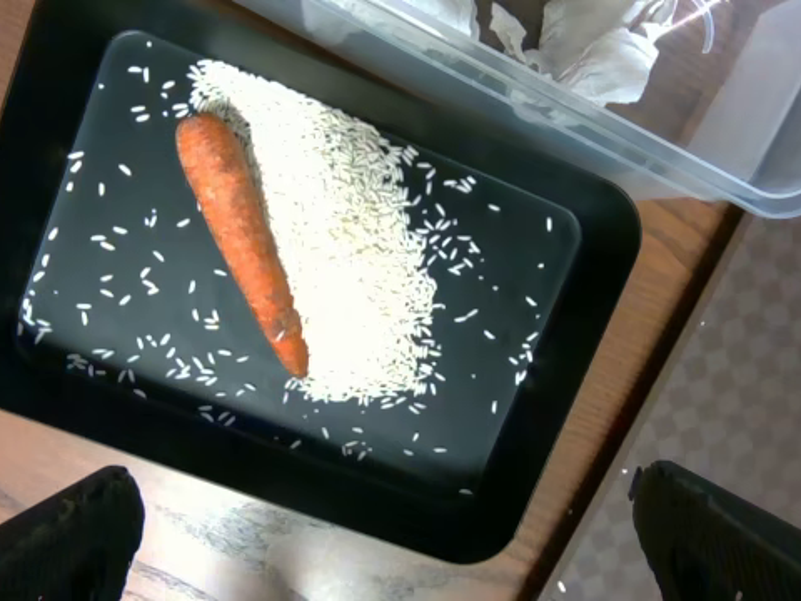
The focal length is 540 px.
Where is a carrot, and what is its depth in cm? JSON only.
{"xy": [209, 149], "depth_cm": 23.5}
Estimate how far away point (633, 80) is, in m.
0.228
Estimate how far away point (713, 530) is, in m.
0.070
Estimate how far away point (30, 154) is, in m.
0.239
